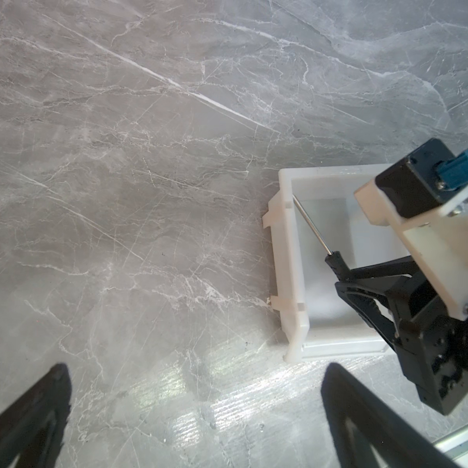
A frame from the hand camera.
Operator: Distance from the end of the fingers to the bin at <290, 282>, please.
Robot: 18.7 cm, roughly.
